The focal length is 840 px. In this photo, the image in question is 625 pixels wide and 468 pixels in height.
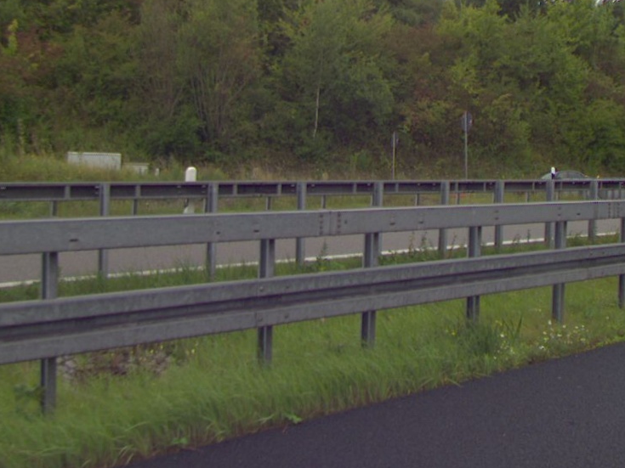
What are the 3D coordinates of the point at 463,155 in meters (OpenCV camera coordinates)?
(9.16, -4.67, 51.09)

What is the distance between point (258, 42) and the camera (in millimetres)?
51613

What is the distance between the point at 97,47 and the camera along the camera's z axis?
4659 centimetres

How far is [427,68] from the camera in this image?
173 ft

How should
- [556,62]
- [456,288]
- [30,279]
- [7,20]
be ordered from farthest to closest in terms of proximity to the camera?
[556,62] → [7,20] → [30,279] → [456,288]

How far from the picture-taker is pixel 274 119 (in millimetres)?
46763

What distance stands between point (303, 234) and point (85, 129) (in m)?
40.7

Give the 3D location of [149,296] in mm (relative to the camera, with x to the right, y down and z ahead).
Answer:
(-1639, 599, 8490)

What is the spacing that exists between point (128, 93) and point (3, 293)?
40210mm

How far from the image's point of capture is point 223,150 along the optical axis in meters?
45.0

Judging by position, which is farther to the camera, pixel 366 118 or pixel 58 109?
pixel 366 118

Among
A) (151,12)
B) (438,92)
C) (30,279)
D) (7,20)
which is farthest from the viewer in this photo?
(438,92)

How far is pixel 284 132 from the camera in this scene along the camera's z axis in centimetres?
4635

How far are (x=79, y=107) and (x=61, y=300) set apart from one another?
3954 cm

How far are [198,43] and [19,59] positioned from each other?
9226 millimetres

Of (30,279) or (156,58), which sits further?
(156,58)

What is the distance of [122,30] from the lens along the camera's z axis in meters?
47.6

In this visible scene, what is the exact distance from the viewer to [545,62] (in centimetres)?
5704

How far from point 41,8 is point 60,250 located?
47347 millimetres

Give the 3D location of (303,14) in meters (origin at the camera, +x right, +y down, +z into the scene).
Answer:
(-0.52, -13.33, 52.41)

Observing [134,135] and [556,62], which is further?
[556,62]

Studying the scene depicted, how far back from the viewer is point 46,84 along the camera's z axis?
151ft

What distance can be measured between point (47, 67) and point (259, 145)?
12296mm
